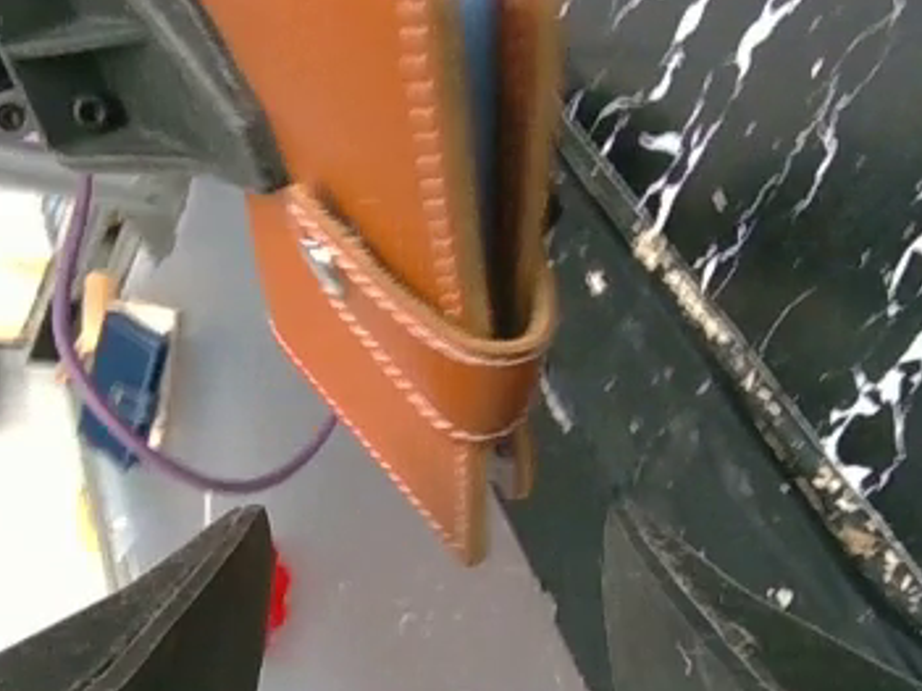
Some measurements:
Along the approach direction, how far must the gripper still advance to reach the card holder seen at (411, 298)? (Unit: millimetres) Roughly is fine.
9

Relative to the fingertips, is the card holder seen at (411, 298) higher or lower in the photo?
higher

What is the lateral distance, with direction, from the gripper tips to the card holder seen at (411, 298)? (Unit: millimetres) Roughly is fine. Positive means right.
-3

